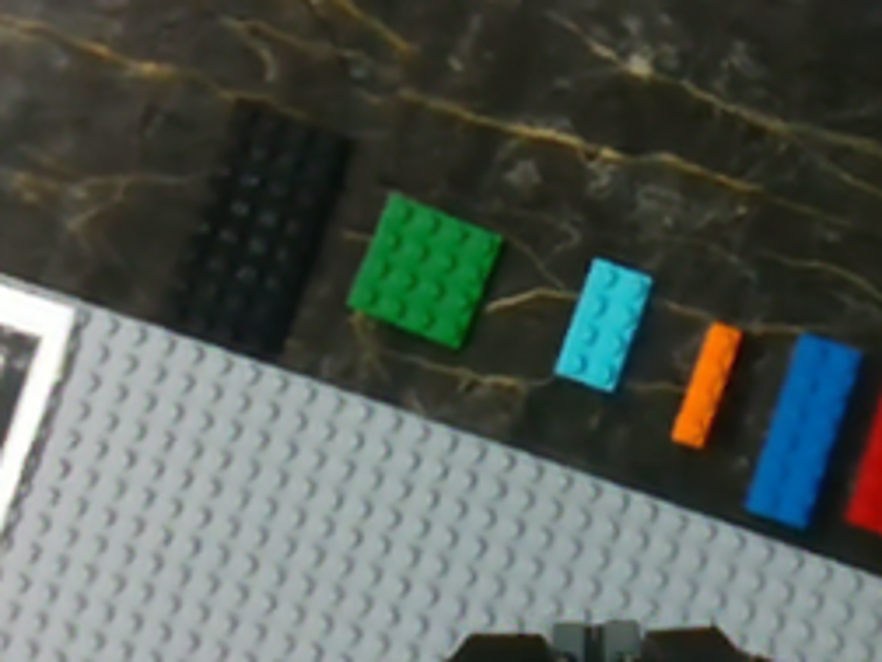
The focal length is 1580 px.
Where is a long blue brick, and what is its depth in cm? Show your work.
Pixel: (827, 366)
Edges: (775, 519), (832, 342)
Apparent size = sqrt((832 - 775)**2 + (519 - 342)**2) = 186 px
Physical size ~ 4.7 cm
Depth = focal length * physical size / apparent size = 1580 * 4.7 / 186 = 39.9 cm
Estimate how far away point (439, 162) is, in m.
0.42
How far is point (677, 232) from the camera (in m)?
0.42
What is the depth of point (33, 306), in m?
0.42
